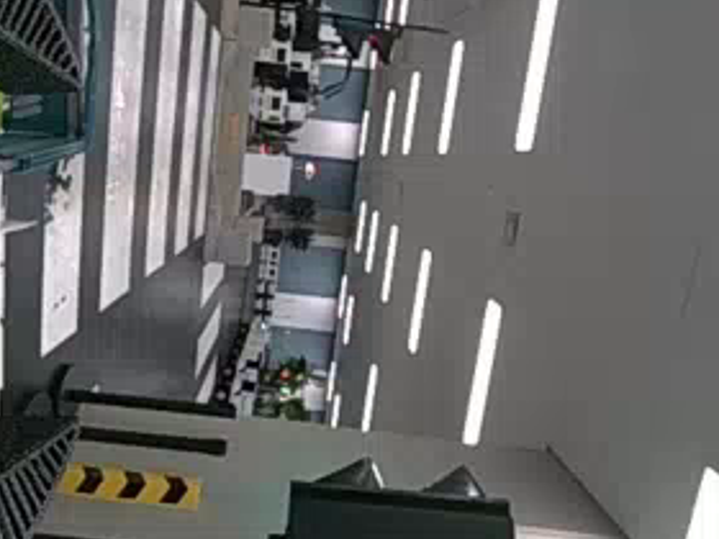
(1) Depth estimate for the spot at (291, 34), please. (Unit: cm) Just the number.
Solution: 868.8
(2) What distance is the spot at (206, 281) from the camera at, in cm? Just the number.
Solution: 699.3
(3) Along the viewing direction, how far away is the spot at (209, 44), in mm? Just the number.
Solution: 5352
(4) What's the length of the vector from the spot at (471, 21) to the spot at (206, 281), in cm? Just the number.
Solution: 433.1
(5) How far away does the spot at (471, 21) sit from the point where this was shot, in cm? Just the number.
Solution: 610.4
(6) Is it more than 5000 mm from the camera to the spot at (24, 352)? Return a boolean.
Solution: False
